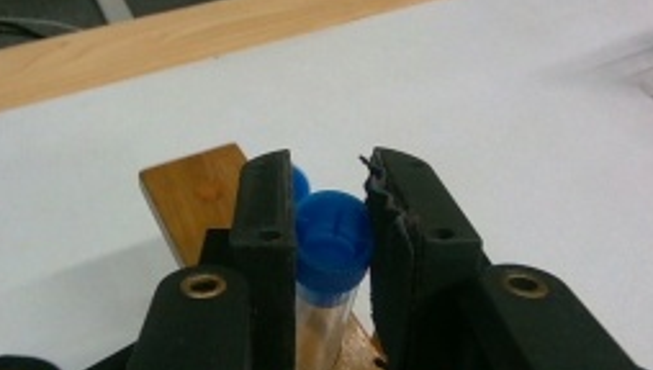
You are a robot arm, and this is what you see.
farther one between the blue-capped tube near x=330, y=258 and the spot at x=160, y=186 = the spot at x=160, y=186
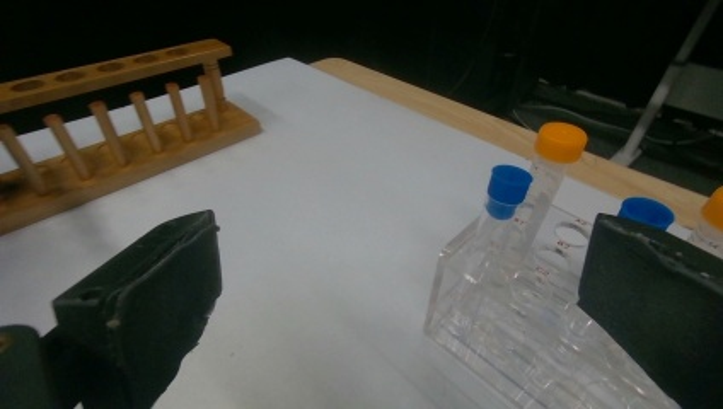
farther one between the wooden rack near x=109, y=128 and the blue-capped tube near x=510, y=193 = the wooden rack
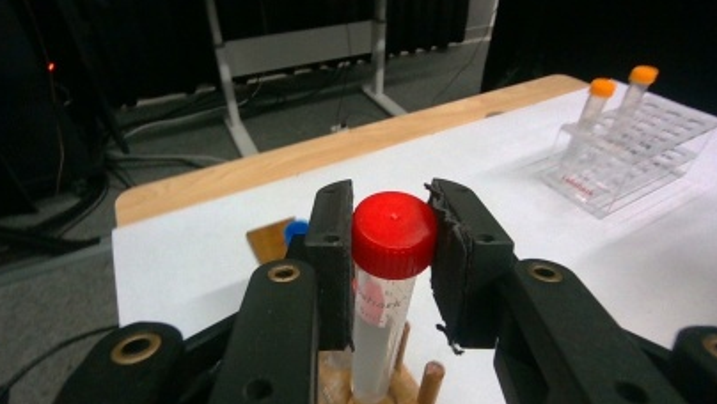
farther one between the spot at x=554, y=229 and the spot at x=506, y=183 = the spot at x=506, y=183
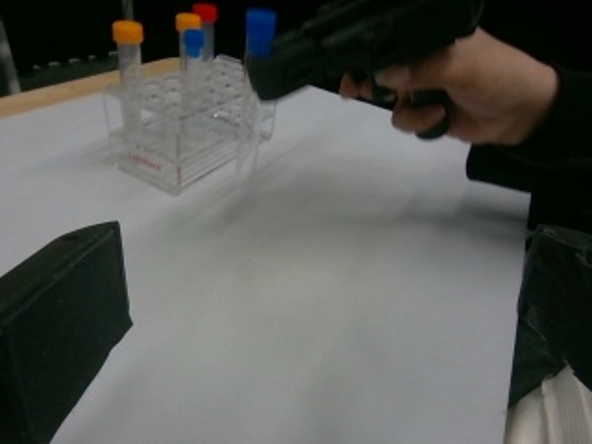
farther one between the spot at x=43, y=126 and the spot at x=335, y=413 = the spot at x=43, y=126
